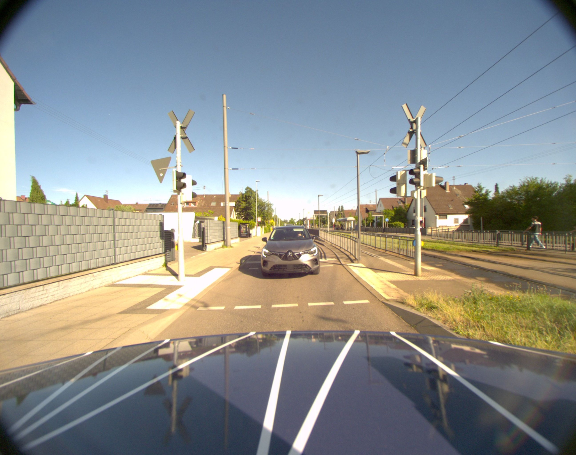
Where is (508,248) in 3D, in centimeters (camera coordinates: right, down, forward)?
(1317, 110, 1215)

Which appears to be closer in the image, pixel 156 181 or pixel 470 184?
pixel 156 181

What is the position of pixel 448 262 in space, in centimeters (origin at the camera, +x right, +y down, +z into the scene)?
(662, 136, 841)

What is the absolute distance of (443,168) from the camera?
47.8 feet

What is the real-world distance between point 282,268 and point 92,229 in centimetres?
469

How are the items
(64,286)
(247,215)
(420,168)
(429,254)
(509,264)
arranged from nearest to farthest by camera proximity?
(64,286) → (420,168) → (509,264) → (429,254) → (247,215)

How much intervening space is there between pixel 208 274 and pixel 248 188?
36.7 m

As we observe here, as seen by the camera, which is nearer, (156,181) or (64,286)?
(64,286)

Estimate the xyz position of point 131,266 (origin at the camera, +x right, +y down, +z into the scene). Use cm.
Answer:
(-468, 109, 602)

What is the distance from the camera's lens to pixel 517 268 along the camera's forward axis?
23.3ft

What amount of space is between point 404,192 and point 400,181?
1.05ft

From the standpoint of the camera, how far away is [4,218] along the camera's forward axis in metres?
3.31

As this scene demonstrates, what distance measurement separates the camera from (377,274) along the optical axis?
6.63 metres

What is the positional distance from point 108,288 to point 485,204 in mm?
30045

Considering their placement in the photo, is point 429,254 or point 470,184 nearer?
point 429,254

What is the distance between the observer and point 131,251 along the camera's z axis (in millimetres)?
5993

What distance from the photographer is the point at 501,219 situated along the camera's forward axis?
2322 centimetres

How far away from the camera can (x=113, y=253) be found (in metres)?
5.37

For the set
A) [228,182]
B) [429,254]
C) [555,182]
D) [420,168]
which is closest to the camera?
[420,168]

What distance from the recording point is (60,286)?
4.02 metres

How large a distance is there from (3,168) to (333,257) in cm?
1312

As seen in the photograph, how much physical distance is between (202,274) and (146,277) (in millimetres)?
1654

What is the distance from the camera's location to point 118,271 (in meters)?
5.43
